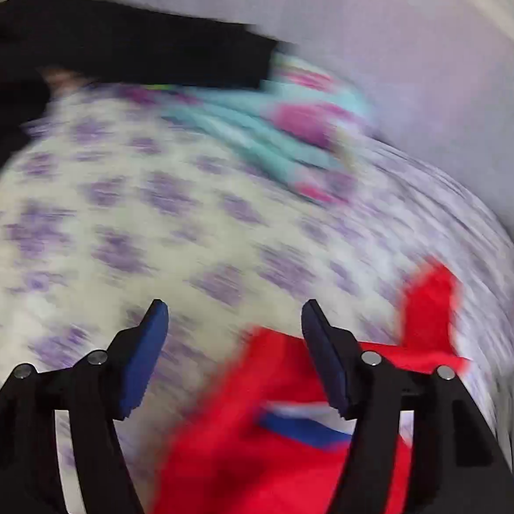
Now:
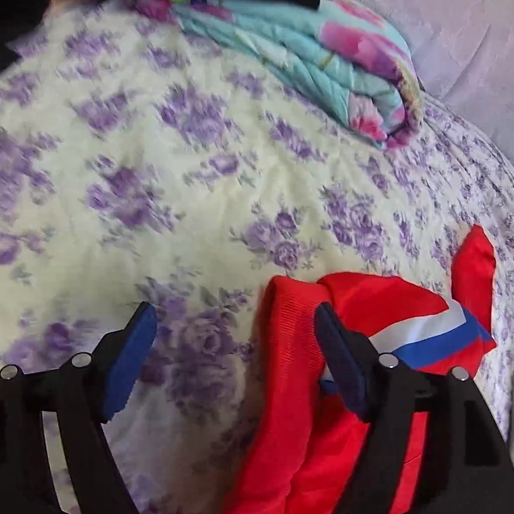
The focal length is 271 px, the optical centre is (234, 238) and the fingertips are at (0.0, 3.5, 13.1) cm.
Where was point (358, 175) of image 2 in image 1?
[297, 233]
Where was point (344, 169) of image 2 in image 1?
[284, 229]
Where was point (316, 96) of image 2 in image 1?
[268, 169]
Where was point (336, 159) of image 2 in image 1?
[277, 222]
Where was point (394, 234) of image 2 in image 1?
[332, 280]
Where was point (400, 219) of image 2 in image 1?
[341, 267]
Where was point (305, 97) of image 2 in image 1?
[258, 172]
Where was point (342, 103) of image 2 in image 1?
[287, 173]
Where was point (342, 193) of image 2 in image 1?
[281, 250]
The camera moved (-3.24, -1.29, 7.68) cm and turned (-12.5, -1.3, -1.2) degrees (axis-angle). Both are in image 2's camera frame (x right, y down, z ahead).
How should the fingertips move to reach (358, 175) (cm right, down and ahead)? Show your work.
Match in image 1: (297, 233)
Lens distortion: too large to triangulate
Depth by eye ≈ 23.4 cm
Right of the camera ≈ 11.8 cm
Down from the camera ≈ -6.0 cm
From the fingertips = (right, down, depth) - fingertips = (11.8, -6.0, 23.4) - (0.0, 3.5, 13.1) = (11.8, -9.5, 10.3) cm
Between the fingers? no
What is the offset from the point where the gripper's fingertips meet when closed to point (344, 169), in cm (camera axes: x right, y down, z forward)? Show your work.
Match in image 1: (284, 229)
Lens distortion: too large to triangulate
Depth by eye ≈ 23.0 cm
Right of the camera ≈ 10.2 cm
Down from the camera ≈ -6.4 cm
From the fingertips = (right, down, depth) - fingertips = (10.2, -6.4, 23.0) - (0.0, 3.5, 13.1) = (10.2, -9.9, 9.9) cm
Between the fingers? no
